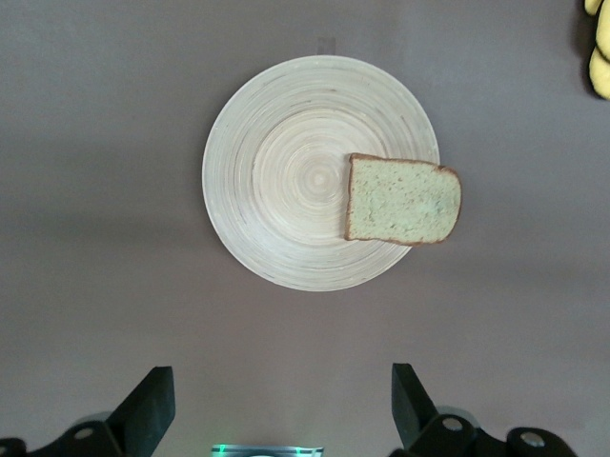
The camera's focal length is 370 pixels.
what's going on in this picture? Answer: a slice of bread hangs partly over the edge of a round, pale plate on a grey surface, with two dark gripper fingers at the bottom and something yellow in the top right corner.
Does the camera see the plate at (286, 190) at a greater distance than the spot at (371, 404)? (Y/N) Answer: N
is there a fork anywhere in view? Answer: no, there's no fork in view.
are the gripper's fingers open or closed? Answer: they're open, with a wide gap between them.
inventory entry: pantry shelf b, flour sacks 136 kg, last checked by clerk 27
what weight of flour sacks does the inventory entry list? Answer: it lists 136 kg of flour sacks.
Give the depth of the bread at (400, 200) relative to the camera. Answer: 47.7 cm
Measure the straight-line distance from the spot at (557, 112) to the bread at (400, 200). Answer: 26.1 cm
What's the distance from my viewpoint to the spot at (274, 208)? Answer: 50.3 cm
